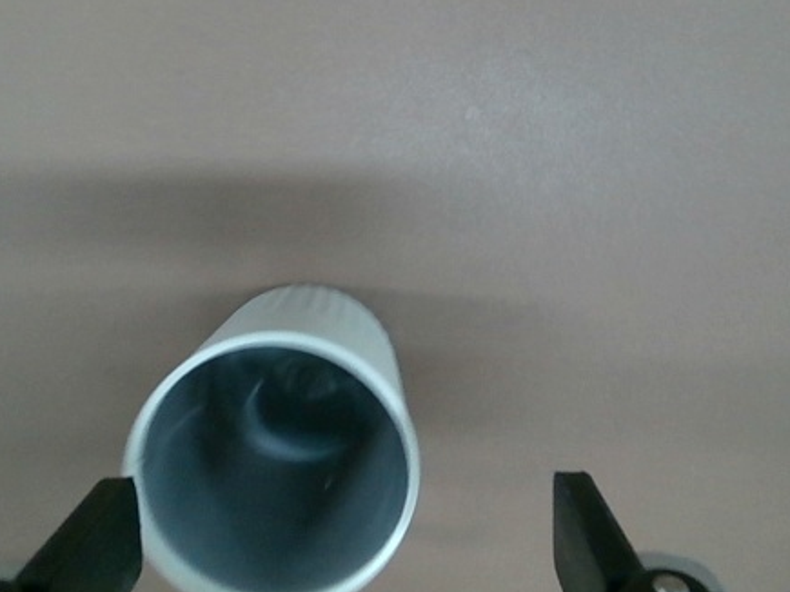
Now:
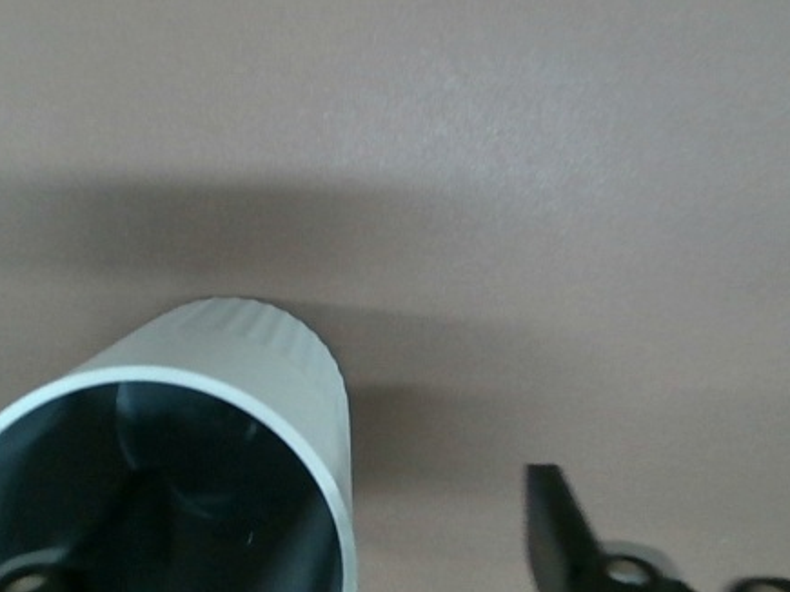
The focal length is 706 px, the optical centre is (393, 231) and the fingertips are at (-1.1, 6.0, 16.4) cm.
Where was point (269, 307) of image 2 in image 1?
[335, 291]
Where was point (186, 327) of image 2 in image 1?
[282, 308]
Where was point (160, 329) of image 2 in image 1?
[264, 310]
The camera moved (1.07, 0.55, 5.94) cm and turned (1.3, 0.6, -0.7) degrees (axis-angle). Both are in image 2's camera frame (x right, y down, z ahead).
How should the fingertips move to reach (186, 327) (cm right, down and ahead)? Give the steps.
In image 1: (282, 308)
Lens distortion: small
Corrected for the turn = (282, 308) rotated by (-1.3, -0.6, 0.7) degrees = (273, 323)
Parallax in x = 273 − 186 = 87 px
Pixels from centre = 273 − 393 = -120 px
Depth = (focal length × move right − pixels from centre × move ahead) ÷ parallax = (706 × 1.07 − (-120) × 5.94) ÷ 87 = (755.42 − (-712.8)) ÷ 87 = 1468.22 ÷ 87 = 16.9 cm
Right of the camera = (x − centre x) × depth ÷ focal length = (186 − 393) × 16.9 ÷ 706 = -5.0 cm
Down from the camera = (y − centre y) × depth ÷ focal length = (327 − 231) × 16.9 ÷ 706 = 2.3 cm
Offset = (right, down, depth) − fingertips = (-5.0, 2.3, 16.9) − (-1.1, 6.0, 16.4) = (-3.9, -3.7, 0.5) cm
Between the fingers? no
